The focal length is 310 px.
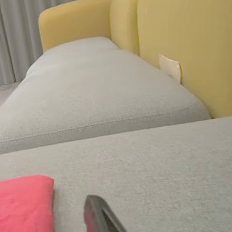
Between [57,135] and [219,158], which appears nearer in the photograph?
[219,158]

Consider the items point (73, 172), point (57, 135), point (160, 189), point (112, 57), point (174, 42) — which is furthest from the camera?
point (112, 57)

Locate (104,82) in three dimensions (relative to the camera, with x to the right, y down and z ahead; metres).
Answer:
(-0.037, -0.094, 0.945)

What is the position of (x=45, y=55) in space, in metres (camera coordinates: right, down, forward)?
(-0.505, -0.440, 2.293)

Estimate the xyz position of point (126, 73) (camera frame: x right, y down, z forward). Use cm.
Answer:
(2.5, -12.6, 102.6)

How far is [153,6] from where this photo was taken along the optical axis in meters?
1.327

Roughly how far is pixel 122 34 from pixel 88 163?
5.620 feet

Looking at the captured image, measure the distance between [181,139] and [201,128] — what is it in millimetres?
51

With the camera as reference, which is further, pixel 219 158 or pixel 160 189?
pixel 219 158

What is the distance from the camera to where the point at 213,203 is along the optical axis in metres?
0.294

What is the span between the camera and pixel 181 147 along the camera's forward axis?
1.368 ft

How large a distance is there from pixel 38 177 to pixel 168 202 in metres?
0.129

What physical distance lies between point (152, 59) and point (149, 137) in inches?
38.46

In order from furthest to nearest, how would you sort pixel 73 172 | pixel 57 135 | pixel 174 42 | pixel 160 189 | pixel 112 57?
1. pixel 112 57
2. pixel 174 42
3. pixel 57 135
4. pixel 73 172
5. pixel 160 189

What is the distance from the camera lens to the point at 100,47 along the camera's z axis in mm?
1992

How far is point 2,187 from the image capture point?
0.286 metres

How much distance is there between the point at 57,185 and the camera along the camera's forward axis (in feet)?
1.111

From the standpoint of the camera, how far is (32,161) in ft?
1.384

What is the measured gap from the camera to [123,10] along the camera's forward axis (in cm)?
193.1

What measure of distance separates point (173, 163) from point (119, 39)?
193.6cm

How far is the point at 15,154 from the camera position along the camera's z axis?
0.468m

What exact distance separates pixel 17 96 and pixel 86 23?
6.642ft

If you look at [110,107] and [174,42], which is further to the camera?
[174,42]
